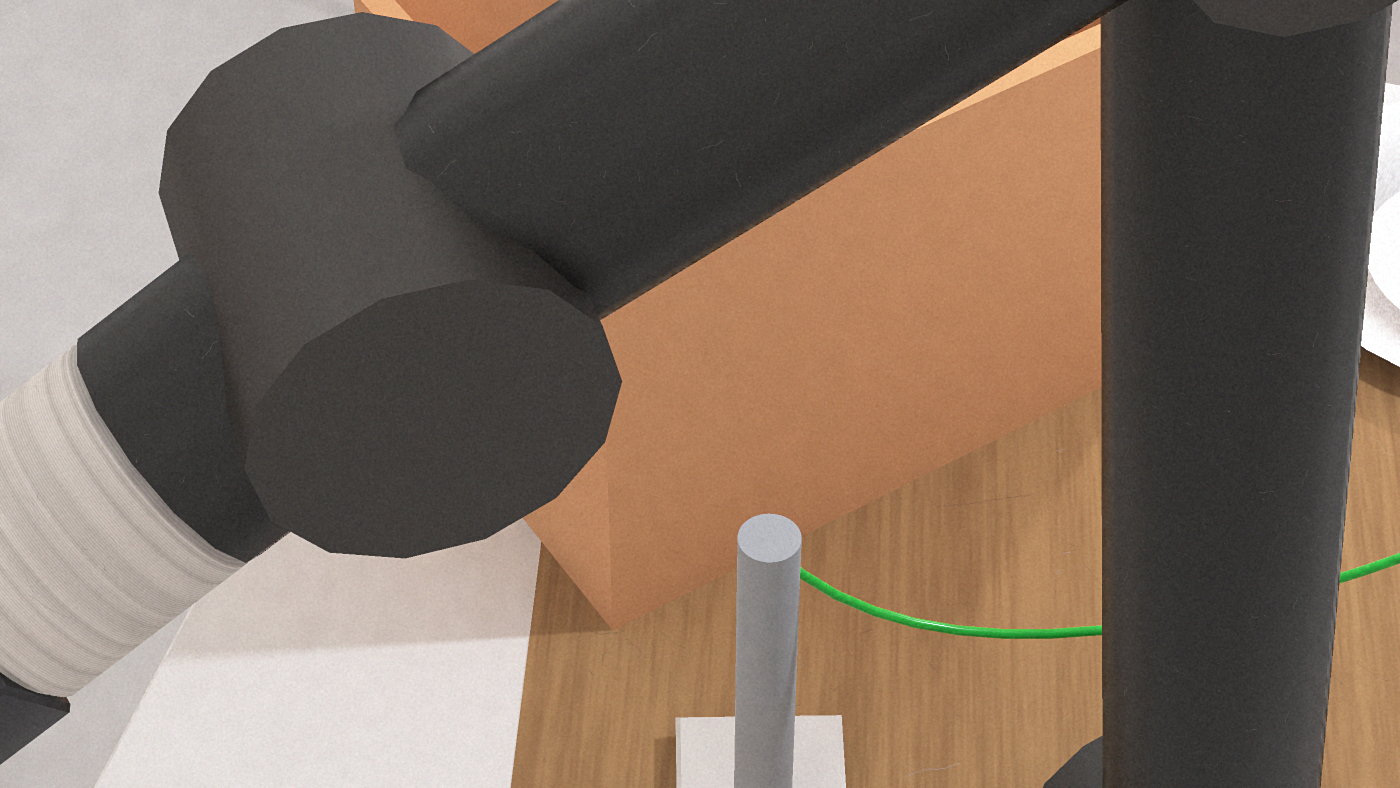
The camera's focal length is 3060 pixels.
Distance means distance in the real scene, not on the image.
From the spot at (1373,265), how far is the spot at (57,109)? about 1.39 m
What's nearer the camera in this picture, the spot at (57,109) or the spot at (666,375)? the spot at (666,375)
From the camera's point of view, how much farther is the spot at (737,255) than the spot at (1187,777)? about 0.25 m
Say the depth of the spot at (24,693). about 0.77 m
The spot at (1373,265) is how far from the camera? about 1.48 m
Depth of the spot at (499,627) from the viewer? about 1.34 m
